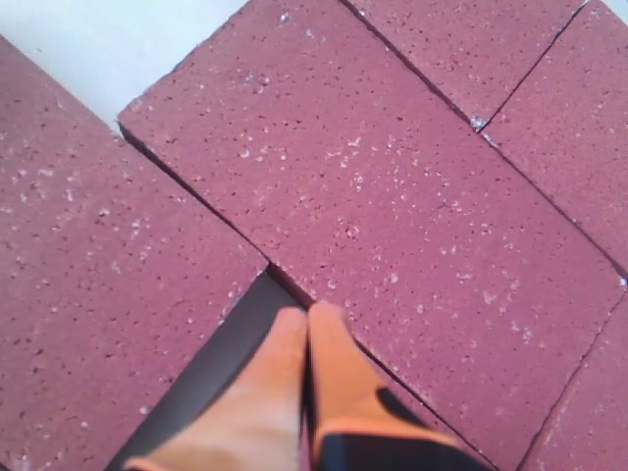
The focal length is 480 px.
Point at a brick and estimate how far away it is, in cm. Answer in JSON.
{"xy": [363, 186], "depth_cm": 22.7}
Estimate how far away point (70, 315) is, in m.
0.191
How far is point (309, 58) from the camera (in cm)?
23.1
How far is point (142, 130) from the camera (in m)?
0.208
